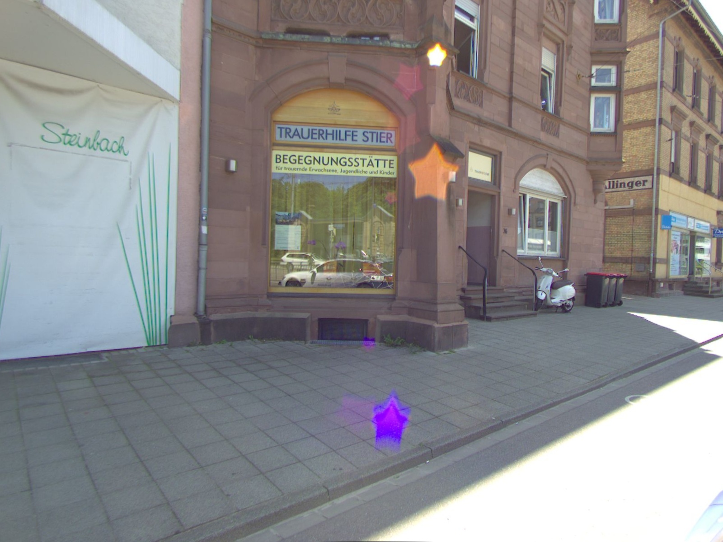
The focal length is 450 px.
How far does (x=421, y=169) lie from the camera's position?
7.03 metres

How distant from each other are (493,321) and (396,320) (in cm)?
324

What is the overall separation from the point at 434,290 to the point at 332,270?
1.79 m

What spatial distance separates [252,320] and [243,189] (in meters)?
1.93

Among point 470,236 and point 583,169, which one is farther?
point 583,169

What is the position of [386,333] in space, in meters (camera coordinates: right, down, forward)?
(0.39, 0.95, 7.06)

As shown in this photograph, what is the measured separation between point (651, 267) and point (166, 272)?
793 inches

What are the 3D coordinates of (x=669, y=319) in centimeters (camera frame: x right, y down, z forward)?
(795, 121, 1132)

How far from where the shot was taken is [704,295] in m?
20.5

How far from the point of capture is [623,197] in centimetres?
2016

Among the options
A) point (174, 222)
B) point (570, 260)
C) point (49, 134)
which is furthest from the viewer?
point (570, 260)

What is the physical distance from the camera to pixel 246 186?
700cm

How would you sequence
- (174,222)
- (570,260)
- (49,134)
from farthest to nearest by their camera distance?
(570,260)
(174,222)
(49,134)

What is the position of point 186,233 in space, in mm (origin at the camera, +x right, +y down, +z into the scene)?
(-2491, -509, 6466)

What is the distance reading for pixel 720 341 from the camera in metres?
8.93

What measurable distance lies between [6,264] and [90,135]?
173 centimetres

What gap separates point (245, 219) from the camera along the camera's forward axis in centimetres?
702

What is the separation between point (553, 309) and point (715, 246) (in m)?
19.0

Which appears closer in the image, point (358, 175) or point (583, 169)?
point (358, 175)

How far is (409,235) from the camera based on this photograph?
23.8 feet

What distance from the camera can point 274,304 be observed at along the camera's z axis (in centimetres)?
713

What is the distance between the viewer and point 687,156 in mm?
21035
